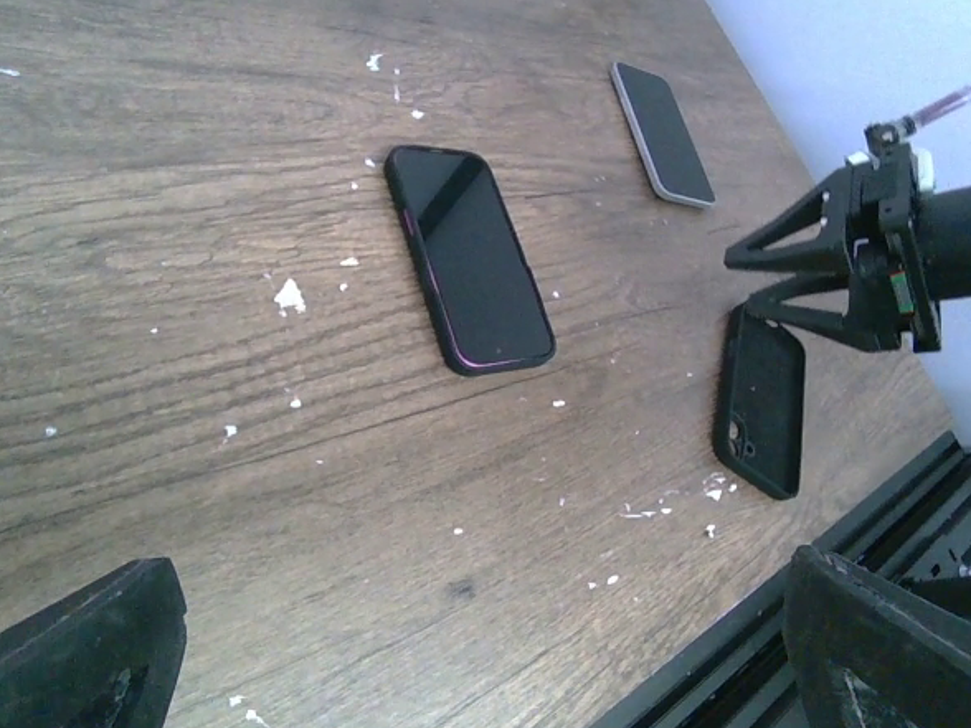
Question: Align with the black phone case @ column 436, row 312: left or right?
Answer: Pretty sure it's left.

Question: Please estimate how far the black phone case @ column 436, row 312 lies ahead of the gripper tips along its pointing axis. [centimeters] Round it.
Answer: 27 centimeters or so.

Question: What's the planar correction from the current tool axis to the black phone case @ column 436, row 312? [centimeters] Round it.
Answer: You'd move 2 centimeters left and 6 centimeters down.

